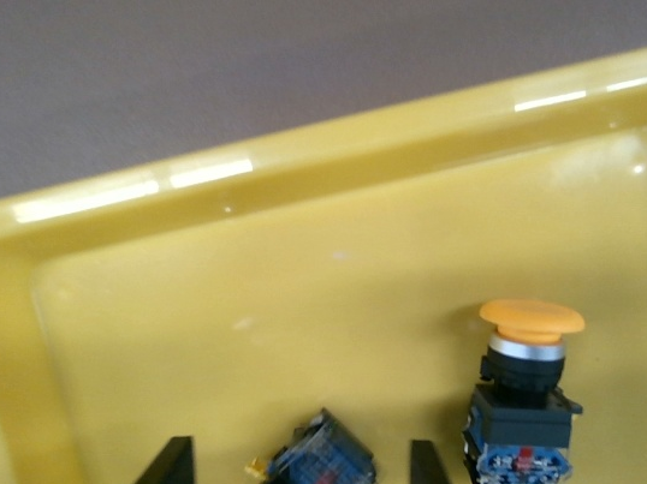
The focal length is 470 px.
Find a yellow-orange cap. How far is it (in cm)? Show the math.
Location: (538, 323)
Opposite edges: (482, 316), (583, 328)
Size in the image = sqrt((583 - 482)^2 + (328 - 316)^2) = 102 px
True size ≈ 3.7 cm
Distance from the camera = focal length * true size / size in the image = 470 * 3.7 / 102 = 17.0 cm
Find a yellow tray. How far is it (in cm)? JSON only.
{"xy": [221, 293], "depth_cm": 20.8}
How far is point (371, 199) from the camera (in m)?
0.20
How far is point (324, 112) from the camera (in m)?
0.20
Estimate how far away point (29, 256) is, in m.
0.20
